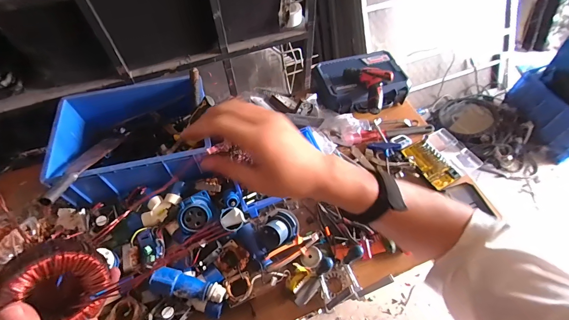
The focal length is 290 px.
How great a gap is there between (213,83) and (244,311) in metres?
0.853

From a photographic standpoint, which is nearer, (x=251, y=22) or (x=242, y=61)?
(x=251, y=22)

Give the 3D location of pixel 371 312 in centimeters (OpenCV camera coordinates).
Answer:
(43.7, 76.6, 145.6)

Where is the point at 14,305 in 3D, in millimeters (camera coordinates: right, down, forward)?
(-209, 113, 226)

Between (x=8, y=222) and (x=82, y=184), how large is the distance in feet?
0.856

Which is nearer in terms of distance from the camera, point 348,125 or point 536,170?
point 348,125

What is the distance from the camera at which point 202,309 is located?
776 mm

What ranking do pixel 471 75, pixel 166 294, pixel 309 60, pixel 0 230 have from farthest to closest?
1. pixel 471 75
2. pixel 309 60
3. pixel 0 230
4. pixel 166 294

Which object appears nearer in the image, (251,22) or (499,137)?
(251,22)

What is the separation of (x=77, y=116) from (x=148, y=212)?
1.503ft

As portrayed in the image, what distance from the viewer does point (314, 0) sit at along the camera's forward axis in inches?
44.15

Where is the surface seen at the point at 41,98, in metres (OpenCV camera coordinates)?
(-0.859, -0.217, 1.031)

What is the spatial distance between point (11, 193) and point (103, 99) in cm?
43.9

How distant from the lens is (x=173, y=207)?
869 mm

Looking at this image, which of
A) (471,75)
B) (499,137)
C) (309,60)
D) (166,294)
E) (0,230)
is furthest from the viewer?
(471,75)

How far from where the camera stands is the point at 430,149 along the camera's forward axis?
1093 millimetres

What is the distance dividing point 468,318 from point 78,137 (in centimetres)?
118.5

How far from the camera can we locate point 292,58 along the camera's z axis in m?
1.627

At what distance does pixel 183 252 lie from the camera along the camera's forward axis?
850 mm

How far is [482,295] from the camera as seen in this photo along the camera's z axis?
0.990ft

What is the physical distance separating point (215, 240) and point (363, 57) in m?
0.969

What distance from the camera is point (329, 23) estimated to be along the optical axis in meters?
2.154

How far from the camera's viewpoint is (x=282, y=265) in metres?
0.825
